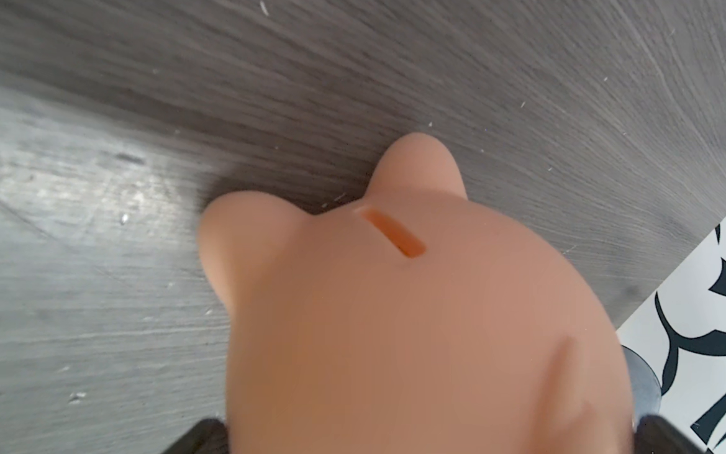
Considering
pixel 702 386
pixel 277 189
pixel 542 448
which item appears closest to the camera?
pixel 542 448

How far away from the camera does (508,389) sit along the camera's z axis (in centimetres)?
7.8

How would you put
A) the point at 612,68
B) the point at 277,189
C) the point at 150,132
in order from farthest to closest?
the point at 612,68 > the point at 277,189 > the point at 150,132

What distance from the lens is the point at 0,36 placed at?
0.277 ft

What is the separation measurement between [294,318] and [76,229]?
6.4 cm

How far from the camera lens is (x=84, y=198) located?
4.34 inches

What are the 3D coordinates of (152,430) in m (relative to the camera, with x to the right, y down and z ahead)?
(-0.082, 0.075, 0.184)

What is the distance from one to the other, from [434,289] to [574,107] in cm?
13.6

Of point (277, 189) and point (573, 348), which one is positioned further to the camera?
point (277, 189)

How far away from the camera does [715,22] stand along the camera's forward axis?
0.183 metres

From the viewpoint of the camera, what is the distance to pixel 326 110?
12.2 centimetres

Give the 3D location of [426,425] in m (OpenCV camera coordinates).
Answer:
(0.012, 0.034, 0.077)

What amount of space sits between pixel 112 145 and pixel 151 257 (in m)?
0.036

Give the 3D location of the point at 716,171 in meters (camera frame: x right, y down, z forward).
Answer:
(0.319, -0.046, 0.333)

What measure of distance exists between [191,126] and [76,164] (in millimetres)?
25

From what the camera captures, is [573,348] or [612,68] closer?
[573,348]

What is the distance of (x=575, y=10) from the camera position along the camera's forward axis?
13.8 cm

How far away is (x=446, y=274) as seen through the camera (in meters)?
0.087

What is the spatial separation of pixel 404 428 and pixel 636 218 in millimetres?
314

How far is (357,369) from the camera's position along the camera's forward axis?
8.2 cm

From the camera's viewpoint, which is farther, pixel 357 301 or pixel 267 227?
pixel 267 227

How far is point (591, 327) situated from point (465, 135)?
0.284 feet

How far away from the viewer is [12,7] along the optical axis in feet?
0.270
